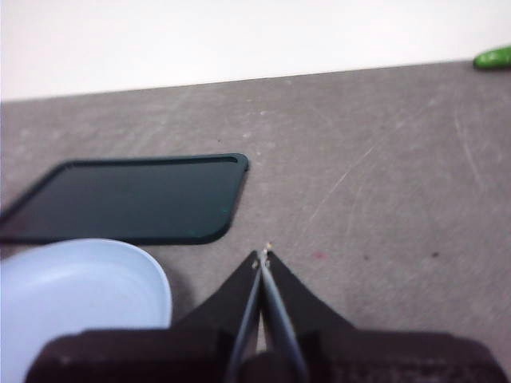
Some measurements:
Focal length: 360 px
Need to know: does aligning with the plate at x=66, y=287 require a leftward move of the jaws? Return a boolean.
True
From the camera, how far is the plate at x=66, y=287? Measure in inches. Just the number.
12.1
How much do I need to move up or down, in my own frame, to center the gripper on the plate at x=66, y=287? Measure in inches.
down by 4.6
